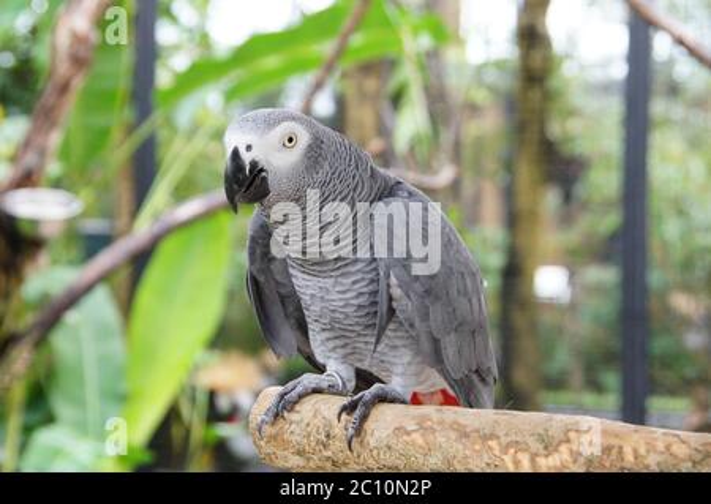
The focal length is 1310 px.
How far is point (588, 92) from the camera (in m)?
1.875
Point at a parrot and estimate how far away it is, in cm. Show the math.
Location: (361, 289)
Edges: (240, 116), (446, 403)
Size in pixels = sqrt((446 - 240)^2 + (403 - 116)^2) = 353 px
Actual size: about 27.0 cm
Depth = focal length * actual size / size in pixels = 1310 * 27.0 / 353 = 100.2 cm
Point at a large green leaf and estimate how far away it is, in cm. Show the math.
Location: (174, 318)
Edges: (130, 443), (217, 214)
Size in pixels = sqrt((217 - 130)^2 + (443 - 214)^2) = 245 px
Actual size: about 33.4 cm
Depth = focal length * actual size / size in pixels = 1310 * 33.4 / 245 = 178.6 cm
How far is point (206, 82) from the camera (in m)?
1.762
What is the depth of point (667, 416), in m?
1.878
